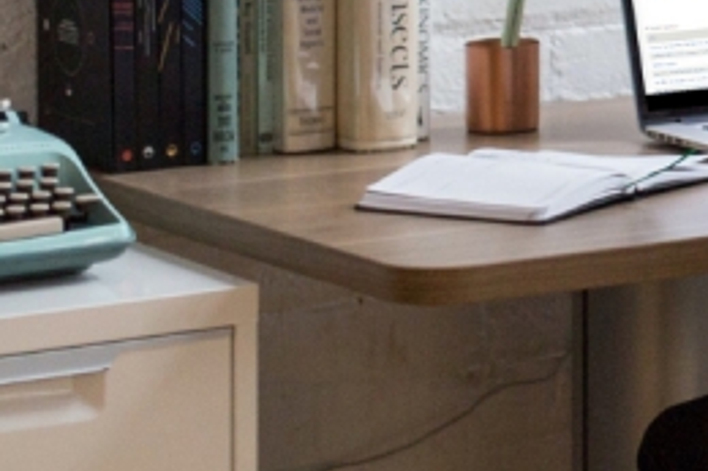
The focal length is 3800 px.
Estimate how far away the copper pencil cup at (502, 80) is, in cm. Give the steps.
Edge pixels: (496, 38), (496, 135)
Physical size ≈ 9.7 cm
Apparent size = 135 − 38 = 97 px
Depth = focal length × physical size / apparent size = 3800 × 9.7 / 97 = 380.0 cm
